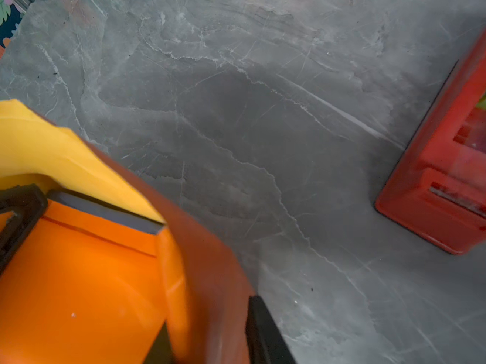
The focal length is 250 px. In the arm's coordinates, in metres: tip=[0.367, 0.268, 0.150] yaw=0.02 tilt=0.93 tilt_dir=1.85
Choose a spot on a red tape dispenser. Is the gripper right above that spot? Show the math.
Red tape dispenser: at (482, 143)
Spot straight below the gripper: (267, 295)
Offset right in the image ≈ 0.150 m
Offset up in the image ≈ 0.083 m
Image right, in the arm's axes = (cos(yaw), sin(yaw)) = (cos(0.02), sin(0.02)) = (1.000, 0.020)
Image up, in the arm's axes = (-sin(yaw), cos(yaw)) = (-0.020, 1.000)
Move = offset right × image right + offset up × image up = 0.150 × (1.000, 0.020) + 0.083 × (-0.020, 1.000) = (0.148, 0.086) m
Goal = tip + move = (0.367, 0.268) + (0.148, 0.086) = (0.515, 0.354) m
Length of the move = √(0.148² + 0.086²) = 0.171 m
Lined up (within 0.02 m)? 0.171 ≥ 0.02, so no
